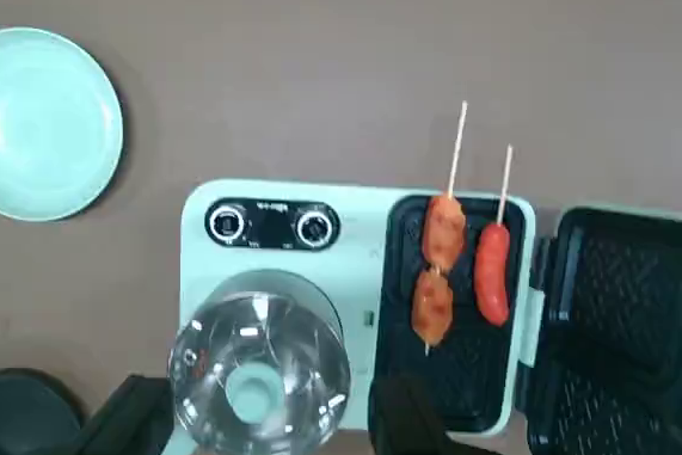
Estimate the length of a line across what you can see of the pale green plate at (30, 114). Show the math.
True size ≈ 20.1 cm
Edges: (29, 28), (29, 220)
Size in pixels = 220 − 28 = 192 px
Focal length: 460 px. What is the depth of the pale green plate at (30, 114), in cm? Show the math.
Distance from the camera = focal length × true size / size in pixels = 460 × 20.1 / 192 = 48.2 cm
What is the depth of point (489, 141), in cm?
49.9
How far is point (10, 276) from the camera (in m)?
0.53
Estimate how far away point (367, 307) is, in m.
0.47
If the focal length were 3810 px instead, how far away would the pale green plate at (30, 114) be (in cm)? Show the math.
Distance from the camera = focal length × true size / size in pixels = 3810 × 20.1 / 192 = 398.9 cm
